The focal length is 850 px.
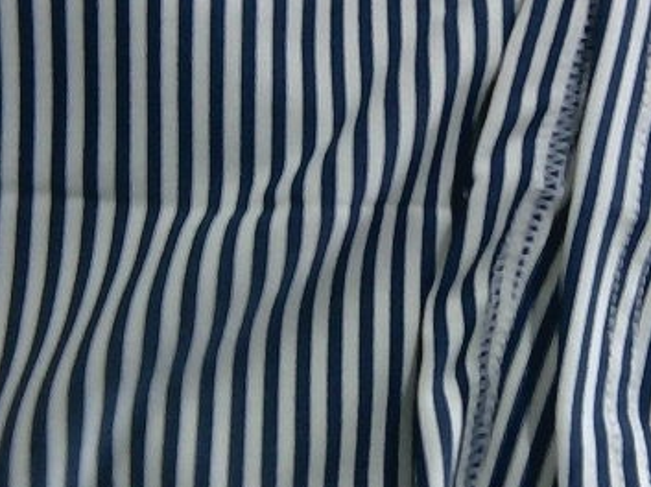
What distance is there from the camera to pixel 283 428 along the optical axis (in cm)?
17.0

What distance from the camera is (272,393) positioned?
0.561 feet

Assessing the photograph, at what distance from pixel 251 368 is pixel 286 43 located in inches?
2.60

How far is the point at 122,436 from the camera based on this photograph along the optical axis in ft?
0.552

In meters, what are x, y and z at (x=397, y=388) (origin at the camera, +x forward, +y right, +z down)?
(0.173, 0.015, 0.029)

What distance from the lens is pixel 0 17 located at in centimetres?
17.1

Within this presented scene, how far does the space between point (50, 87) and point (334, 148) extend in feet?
0.190

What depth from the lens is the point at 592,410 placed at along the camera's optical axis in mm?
169

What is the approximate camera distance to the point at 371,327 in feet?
0.567

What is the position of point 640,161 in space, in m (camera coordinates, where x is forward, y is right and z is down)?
(0.171, 0.065, -0.017)

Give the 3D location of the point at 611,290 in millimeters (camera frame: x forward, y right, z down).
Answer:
(171, 58, 10)

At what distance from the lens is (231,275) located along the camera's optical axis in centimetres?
17.2

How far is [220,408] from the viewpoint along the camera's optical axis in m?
0.170

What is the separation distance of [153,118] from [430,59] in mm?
58

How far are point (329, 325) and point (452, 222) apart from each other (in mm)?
33

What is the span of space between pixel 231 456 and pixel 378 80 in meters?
0.080

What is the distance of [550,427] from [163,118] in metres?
0.100

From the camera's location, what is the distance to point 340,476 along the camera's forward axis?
0.170 m
